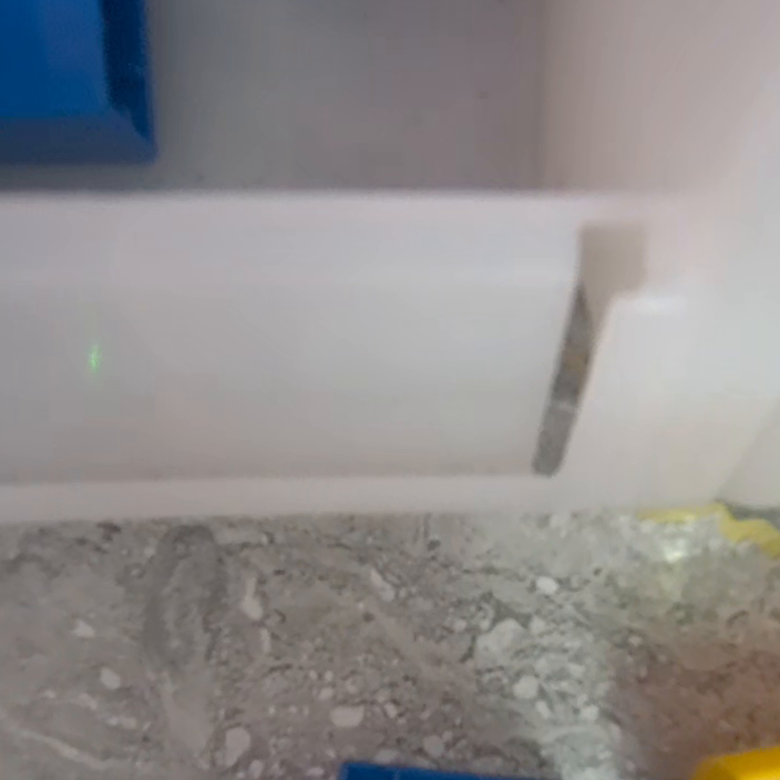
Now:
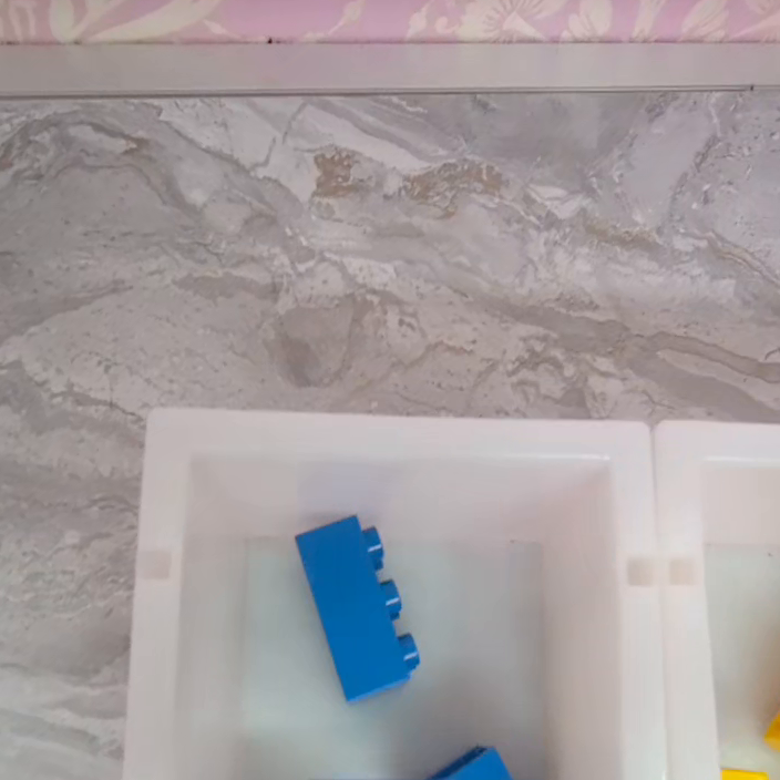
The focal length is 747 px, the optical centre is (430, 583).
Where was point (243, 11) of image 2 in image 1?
out of view
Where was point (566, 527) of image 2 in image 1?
out of view
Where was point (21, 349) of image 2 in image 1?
out of view
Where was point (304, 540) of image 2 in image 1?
out of view
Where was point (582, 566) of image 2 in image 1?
out of view
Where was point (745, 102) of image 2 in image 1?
out of view
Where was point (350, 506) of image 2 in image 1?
out of view
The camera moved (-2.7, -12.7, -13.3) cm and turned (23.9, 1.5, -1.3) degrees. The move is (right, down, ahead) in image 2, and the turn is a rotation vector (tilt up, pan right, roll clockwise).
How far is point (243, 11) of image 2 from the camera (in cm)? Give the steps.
In image 1: out of view, so can't triangulate
Depth ≈ 29.0 cm
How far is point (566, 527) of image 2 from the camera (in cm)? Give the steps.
In image 1: out of view, so can't triangulate
Depth ≈ 21.8 cm
